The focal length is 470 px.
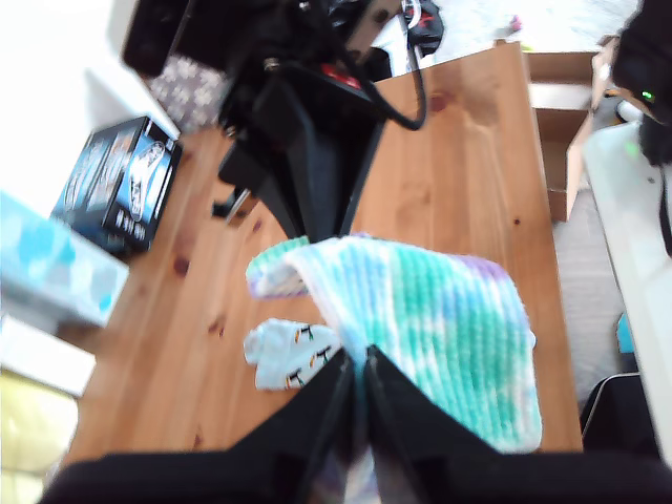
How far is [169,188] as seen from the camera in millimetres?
834

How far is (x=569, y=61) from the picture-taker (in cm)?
153.2

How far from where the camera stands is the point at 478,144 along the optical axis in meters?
0.619

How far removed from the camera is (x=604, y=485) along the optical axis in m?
0.052

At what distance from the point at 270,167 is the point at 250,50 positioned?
58mm

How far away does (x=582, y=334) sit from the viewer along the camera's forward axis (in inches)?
45.72

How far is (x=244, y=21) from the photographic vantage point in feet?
0.789

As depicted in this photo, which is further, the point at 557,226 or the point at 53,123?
the point at 557,226

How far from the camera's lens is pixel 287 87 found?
20.6 centimetres

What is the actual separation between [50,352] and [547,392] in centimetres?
60.8

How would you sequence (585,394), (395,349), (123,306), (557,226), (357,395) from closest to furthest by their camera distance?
(357,395) < (395,349) < (123,306) < (585,394) < (557,226)

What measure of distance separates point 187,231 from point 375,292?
66.1cm

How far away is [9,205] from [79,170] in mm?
235

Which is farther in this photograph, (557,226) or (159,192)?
(557,226)

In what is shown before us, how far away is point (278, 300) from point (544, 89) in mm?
1351

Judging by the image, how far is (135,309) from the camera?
2.354ft

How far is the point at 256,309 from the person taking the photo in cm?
62.4

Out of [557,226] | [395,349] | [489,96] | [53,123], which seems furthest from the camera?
[557,226]

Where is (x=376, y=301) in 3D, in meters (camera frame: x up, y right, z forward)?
(-0.014, 0.011, 0.155)

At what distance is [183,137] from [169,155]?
7.8cm

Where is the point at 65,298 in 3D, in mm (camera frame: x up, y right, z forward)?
(-57, -386, 664)

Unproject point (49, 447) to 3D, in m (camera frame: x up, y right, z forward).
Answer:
(-0.245, -0.378, 0.613)

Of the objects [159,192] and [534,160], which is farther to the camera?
[159,192]
